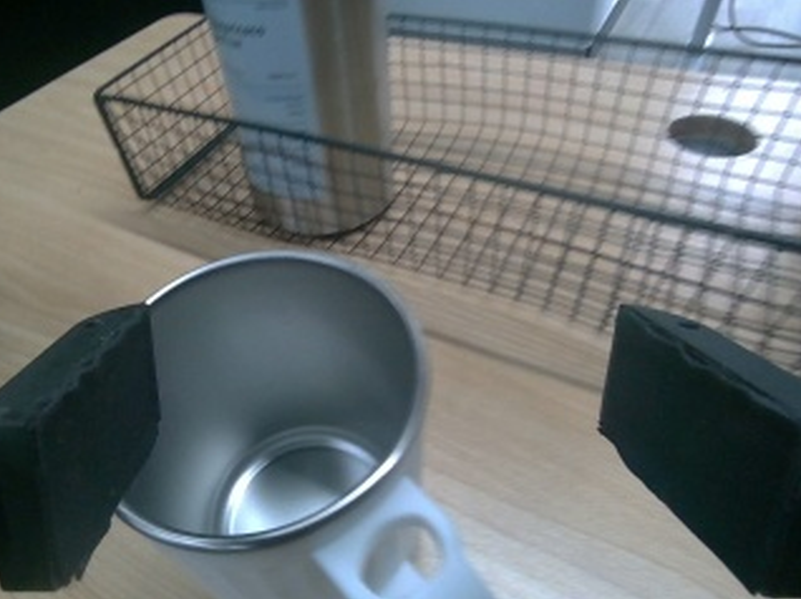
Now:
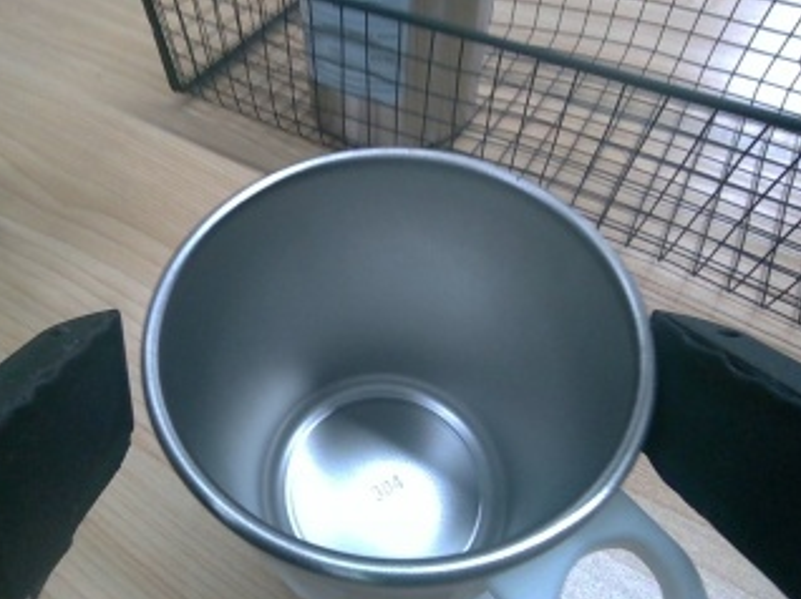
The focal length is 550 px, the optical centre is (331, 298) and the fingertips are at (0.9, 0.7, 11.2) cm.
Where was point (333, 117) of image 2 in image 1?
[270, 213]
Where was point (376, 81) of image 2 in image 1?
[297, 186]
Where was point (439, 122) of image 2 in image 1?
[355, 214]
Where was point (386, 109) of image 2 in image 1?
[309, 206]
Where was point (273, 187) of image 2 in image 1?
[182, 285]
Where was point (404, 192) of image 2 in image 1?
[276, 286]
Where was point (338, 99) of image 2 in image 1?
[270, 200]
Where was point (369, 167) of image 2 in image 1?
[254, 266]
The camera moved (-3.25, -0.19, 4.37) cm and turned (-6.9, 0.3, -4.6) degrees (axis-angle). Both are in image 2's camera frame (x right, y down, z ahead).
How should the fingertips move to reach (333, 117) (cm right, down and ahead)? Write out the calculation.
Match in image 1: (270, 213)
Lens distortion: small
With the camera's turn undone = (270, 213) rotated by (6.9, -0.3, 4.6) degrees = (275, 139)
Parallax in x = 275 - 333 = -58 px
Pixels from centre = 275 - 331 = -56 px
Depth = (focal length * move right - pixels from centre * move ahead) / parallax = (550 * (-3.25) - (-56) * 4.37) / (-58) = (-1787.5 - (-244.72)) / (-58) = -1542.78 / (-58) = 26.6 cm
Right of the camera = (x - centre x) * depth / focal length = (333 - 331) * 26.6 / 550 = 0.1 cm
Down from the camera = (y - centre y) * depth / focal length = (117 - 298) * 26.6 / 550 = -8.8 cm
From the fingertips = (right, down, depth) - fingertips = (0.1, -8.8, 26.6) - (0.9, 0.7, 11.2) = (-0.8, -9.5, 15.4) cm
Between the fingers? no
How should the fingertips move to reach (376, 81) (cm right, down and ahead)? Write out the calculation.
Match in image 1: (297, 186)
Lens distortion: small
With the camera's turn undone = (297, 186) rotated by (6.9, -0.3, 4.6) degrees = (305, 112)
Parallax in x = 305 - 376 = -71 px
Pixels from centre = 305 - 331 = -26 px
Depth = (focal length * move right - pixels from centre * move ahead) / parallax = (550 * (-3.25) - (-26) * 4.37) / (-71) = (-1787.5 - (-113.62)) / (-71) = -1673.88 / (-71) = 23.6 cm
Right of the camera = (x - centre x) * depth / focal length = (376 - 331) * 23.6 / 550 = 1.9 cm
Down from the camera = (y - centre y) * depth / focal length = (81 - 298) * 23.6 / 550 = -9.3 cm
From the fingertips = (right, down, depth) - fingertips = (1.9, -9.3, 23.6) - (0.9, 0.7, 11.2) = (1.0, -10.0, 12.4) cm
Between the fingers? no
